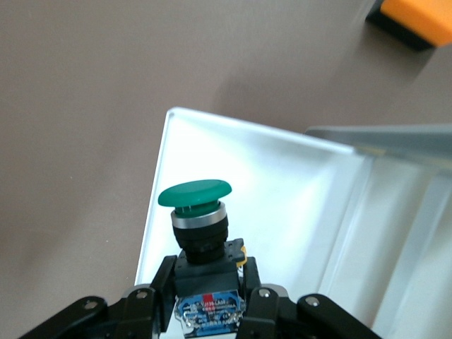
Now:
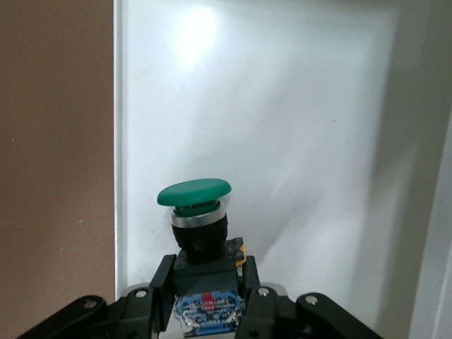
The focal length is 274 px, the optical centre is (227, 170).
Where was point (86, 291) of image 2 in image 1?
[99, 289]
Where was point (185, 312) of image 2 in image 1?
moved
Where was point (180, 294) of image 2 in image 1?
moved
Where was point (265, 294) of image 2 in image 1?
on the gripper
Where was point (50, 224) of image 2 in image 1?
[83, 238]
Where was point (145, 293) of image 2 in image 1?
on the gripper
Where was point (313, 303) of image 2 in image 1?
on the gripper
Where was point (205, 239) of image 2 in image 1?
moved
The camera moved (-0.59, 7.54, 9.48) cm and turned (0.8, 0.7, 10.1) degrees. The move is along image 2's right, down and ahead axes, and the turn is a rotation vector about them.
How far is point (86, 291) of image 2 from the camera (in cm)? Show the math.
Same point in image 1: (99, 289)
Lens distortion: small
Corrected for the turn = (99, 289) rotated by (-0.8, -0.7, -10.1) degrees = (118, 315)
Disparity in x = 118 - 86 = 32 px
Pixels from centre = 118 - 227 = -109 px
Depth = (focal length * move right - pixels from centre * move ahead) / disparity = (274 * (-0.59) - (-109) * 9.48) / 32 = (-161.66 - (-1033.32)) / 32 = 871.66 / 32 = 27.2 cm
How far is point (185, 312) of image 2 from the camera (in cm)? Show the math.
Same point in image 1: it moved, so can't triangulate
Estimated depth ≈ 13.5 cm
